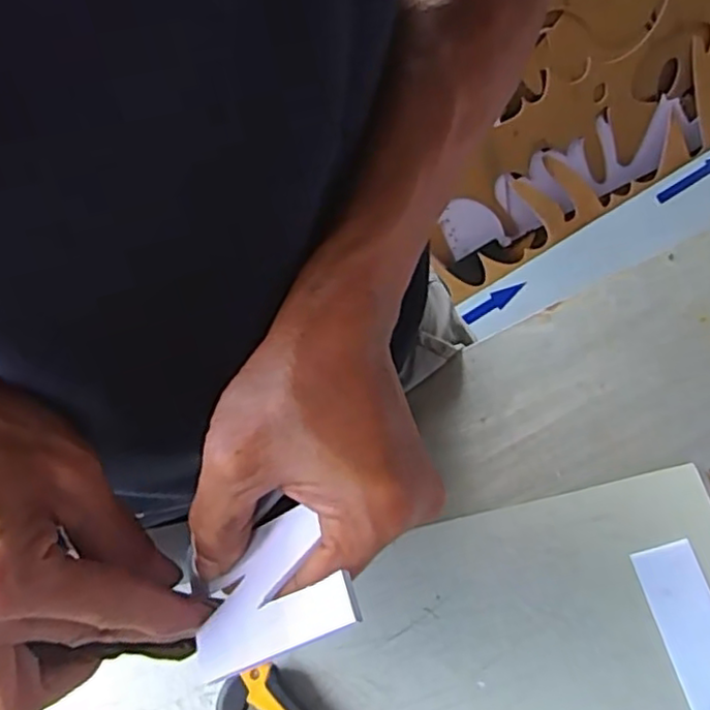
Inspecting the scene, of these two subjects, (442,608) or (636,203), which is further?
(636,203)

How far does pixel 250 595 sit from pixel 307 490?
5.4 centimetres

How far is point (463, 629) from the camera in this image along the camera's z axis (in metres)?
0.40

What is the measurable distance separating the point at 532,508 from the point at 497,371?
10.0 centimetres

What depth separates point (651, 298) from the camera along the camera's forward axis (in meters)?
0.49

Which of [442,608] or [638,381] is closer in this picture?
[442,608]

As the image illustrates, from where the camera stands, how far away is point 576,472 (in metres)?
0.43

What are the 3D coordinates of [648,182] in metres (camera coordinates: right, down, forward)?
(0.626, -0.367, 1.405)

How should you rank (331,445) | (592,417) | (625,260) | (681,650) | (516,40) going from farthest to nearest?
1. (625,260)
2. (592,417)
3. (681,650)
4. (516,40)
5. (331,445)

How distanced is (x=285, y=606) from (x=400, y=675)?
0.579ft

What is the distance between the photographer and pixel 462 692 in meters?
0.38

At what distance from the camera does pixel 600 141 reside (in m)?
1.35

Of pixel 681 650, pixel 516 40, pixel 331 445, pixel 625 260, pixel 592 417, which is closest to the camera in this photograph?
pixel 331 445

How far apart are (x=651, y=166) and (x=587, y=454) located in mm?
1186

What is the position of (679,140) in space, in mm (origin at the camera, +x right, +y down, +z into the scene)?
(692, -458, 1401)

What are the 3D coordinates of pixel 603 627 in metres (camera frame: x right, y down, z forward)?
(0.146, 0.161, 0.391)

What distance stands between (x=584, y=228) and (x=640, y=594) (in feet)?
3.54

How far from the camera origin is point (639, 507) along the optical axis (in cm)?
41.8

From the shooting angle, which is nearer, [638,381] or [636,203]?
[638,381]

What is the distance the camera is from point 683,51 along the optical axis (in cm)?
131.9

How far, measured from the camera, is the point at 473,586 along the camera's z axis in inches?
15.91

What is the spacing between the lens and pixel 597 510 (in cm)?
41.9

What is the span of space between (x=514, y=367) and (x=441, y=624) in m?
0.18
